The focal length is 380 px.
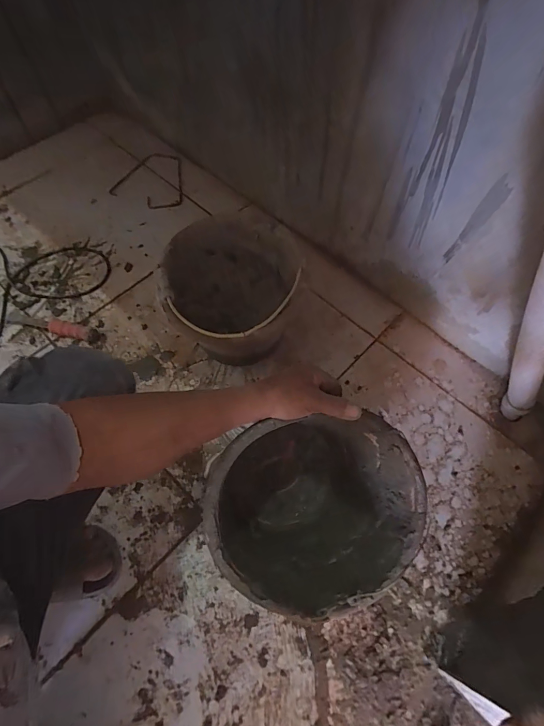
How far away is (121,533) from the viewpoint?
0.654 meters

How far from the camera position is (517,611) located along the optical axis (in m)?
0.529

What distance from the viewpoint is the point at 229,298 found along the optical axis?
746 mm

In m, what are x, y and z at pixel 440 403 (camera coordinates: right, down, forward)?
(0.344, 0.083, 0.771)

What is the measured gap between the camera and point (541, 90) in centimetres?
46.7

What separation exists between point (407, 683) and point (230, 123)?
128.2cm

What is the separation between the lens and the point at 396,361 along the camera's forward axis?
0.819m

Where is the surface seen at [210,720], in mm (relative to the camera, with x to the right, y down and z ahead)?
(-88, 512, 543)

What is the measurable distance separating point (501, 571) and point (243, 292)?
0.657 m

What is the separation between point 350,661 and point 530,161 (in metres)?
0.772

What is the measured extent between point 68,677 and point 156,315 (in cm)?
65.4

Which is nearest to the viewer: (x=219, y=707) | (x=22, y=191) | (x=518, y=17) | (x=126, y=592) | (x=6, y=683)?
(x=6, y=683)

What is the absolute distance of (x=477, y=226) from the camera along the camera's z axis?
0.624 m

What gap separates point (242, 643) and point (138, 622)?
0.167 m

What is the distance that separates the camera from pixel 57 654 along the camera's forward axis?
572 millimetres

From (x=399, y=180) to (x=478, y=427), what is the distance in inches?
19.45

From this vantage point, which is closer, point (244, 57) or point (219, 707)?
point (219, 707)

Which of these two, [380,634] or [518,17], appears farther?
[380,634]

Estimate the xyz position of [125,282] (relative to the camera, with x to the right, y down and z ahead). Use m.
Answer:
(-0.356, -0.194, 0.918)

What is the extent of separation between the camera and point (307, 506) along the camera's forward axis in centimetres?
66.3

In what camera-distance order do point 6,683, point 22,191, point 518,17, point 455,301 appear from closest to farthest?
point 6,683 < point 518,17 < point 455,301 < point 22,191

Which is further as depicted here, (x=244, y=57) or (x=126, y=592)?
(x=244, y=57)

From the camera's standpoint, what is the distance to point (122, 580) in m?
0.619
